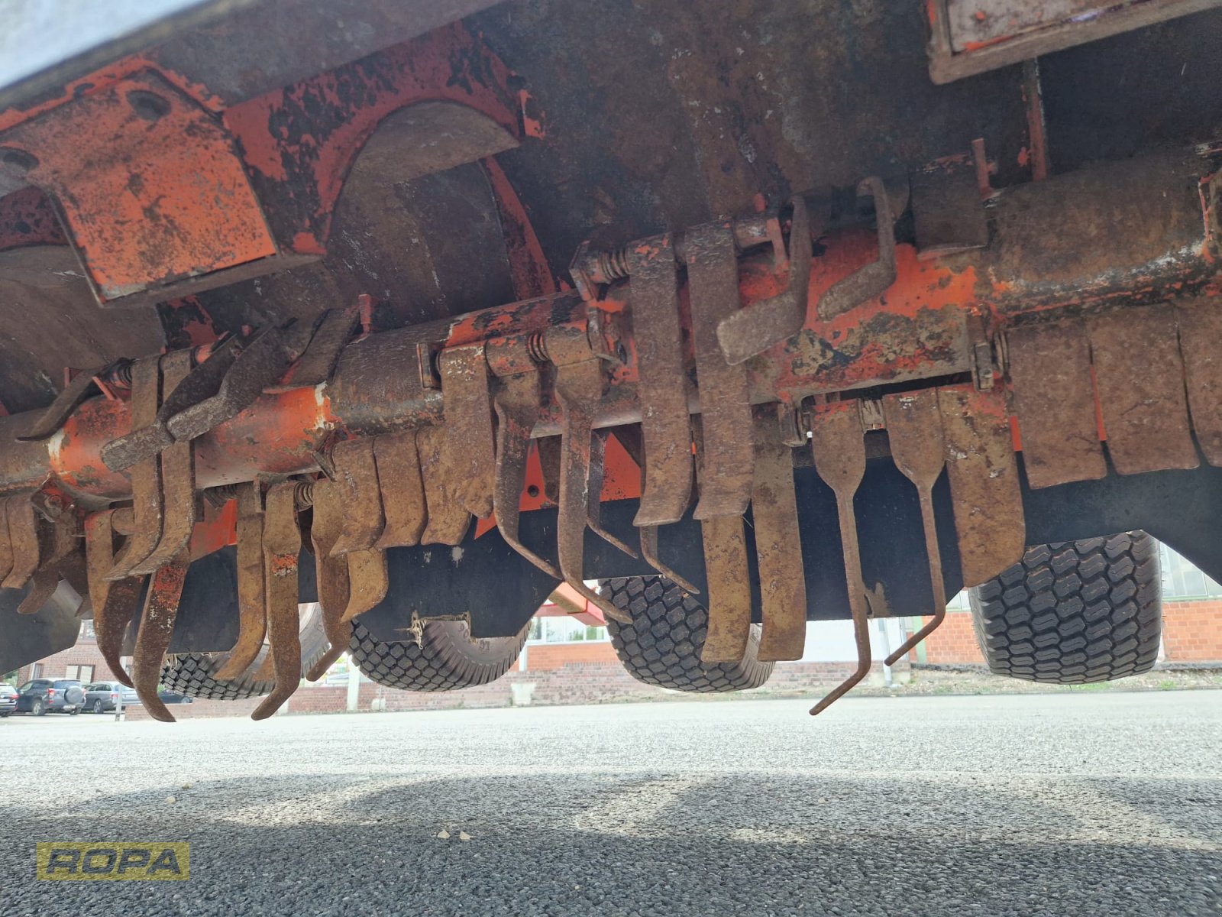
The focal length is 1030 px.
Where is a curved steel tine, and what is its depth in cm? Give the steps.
Position in the image: (845, 482)
Opposite edges: (837, 403), (847, 692)
Apparent span = sqrt((847 - 837)^2 + (692 - 403)^2) = 289 px
Real span: about 36.7 cm
Distance = focal length * real span / apparent span = 1030 * 36.7 / 289 = 130.8 cm
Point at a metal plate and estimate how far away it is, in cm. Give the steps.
Position in the image: (719, 377)
Opposite edges: (709, 225), (728, 513)
Apparent span = sqrt((728 - 709)^2 + (513 - 225)^2) = 289 px
Real span: about 34.2 cm
Distance = focal length * real span / apparent span = 1030 * 34.2 / 289 = 121.9 cm
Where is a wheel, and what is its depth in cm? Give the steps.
Position in the image: (1074, 610)
Opposite edges: (977, 637), (1160, 588)
Apparent span = sqrt((1160 - 977)^2 + (637 - 588)^2) = 189 px
Real span: about 36.4 cm
Distance = focal length * real span / apparent span = 1030 * 36.4 / 189 = 198.4 cm
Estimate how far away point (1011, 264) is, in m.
1.17
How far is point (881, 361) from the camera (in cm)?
121.6
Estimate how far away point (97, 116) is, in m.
1.10
